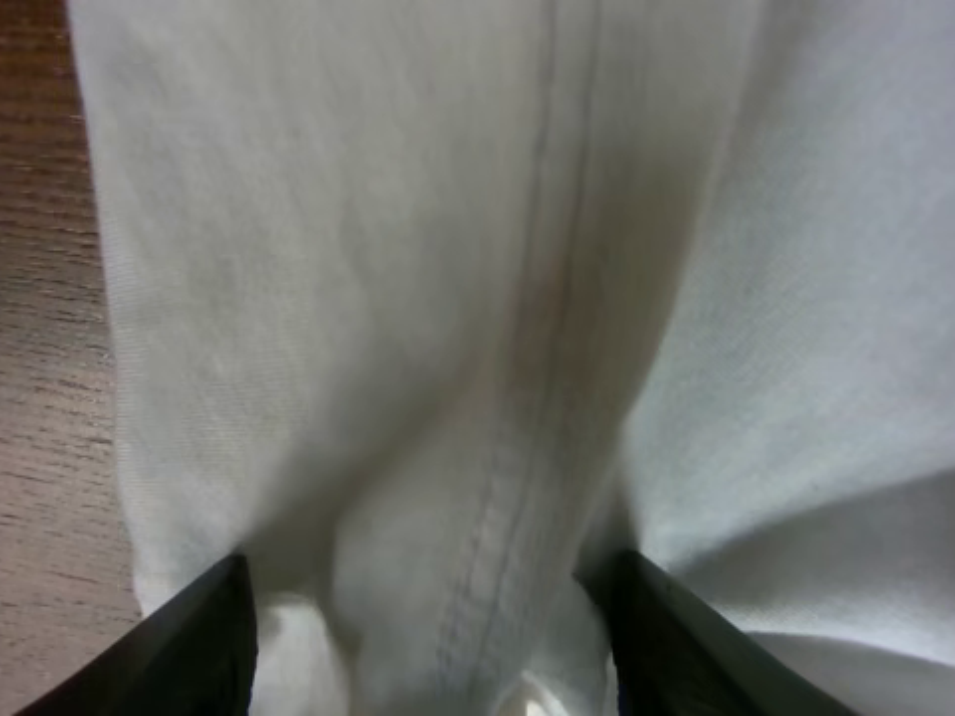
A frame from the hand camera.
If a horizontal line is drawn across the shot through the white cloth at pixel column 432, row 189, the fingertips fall below it.
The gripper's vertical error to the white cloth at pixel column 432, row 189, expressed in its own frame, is 56 millimetres up.
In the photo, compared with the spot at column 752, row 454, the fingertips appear lower.
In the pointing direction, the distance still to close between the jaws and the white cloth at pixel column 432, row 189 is 11 millimetres.
